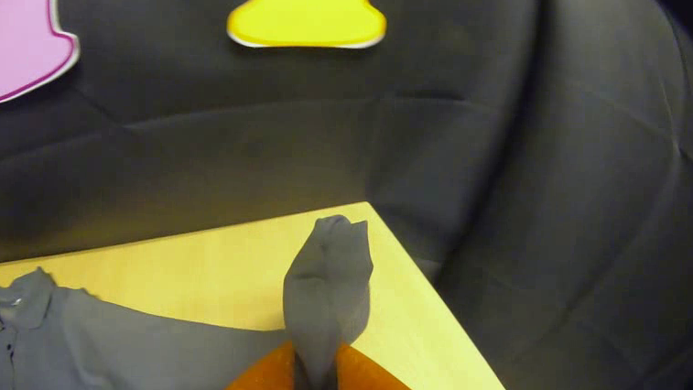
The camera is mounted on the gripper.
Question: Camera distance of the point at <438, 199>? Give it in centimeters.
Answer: 57

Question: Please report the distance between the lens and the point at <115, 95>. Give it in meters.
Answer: 0.21

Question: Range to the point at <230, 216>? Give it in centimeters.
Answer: 44

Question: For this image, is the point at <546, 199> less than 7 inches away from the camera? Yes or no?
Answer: no

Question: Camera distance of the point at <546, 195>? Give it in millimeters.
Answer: 415

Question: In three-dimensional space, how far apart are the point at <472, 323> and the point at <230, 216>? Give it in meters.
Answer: 0.55

